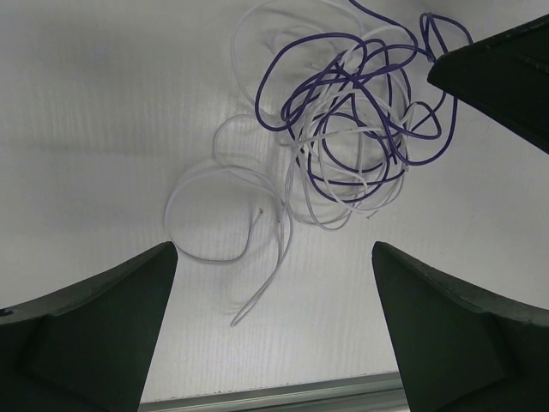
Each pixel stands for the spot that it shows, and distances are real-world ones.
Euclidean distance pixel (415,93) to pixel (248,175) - 119mm.
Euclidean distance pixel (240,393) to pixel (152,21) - 240mm.
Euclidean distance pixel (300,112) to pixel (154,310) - 132mm.
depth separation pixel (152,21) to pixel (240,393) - 75mm.
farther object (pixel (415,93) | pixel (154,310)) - Pixel (415,93).
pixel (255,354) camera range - 234mm.
